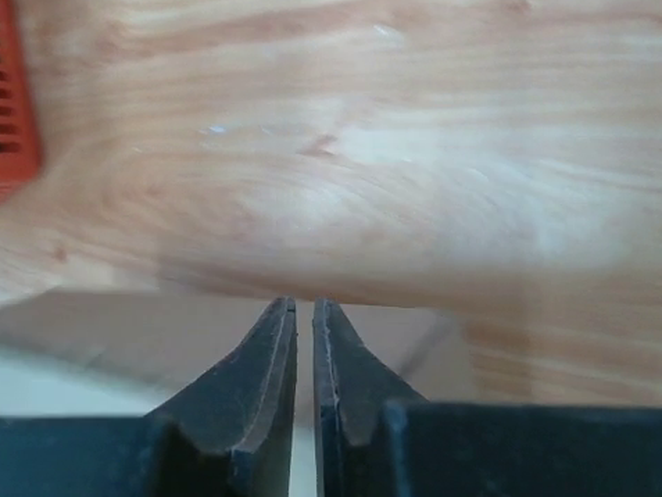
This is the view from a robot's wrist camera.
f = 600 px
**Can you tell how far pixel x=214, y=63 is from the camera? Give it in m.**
Pixel x=214, y=63 sits about 0.342 metres away.

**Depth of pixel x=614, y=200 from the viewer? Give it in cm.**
Roughly 22.7 centimetres from the viewpoint.

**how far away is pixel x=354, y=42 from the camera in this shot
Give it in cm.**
28.7 centimetres from the camera.

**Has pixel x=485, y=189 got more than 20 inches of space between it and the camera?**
no

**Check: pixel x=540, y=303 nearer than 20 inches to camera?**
yes

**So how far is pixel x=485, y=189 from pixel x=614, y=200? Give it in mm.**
Just about 50 millimetres.

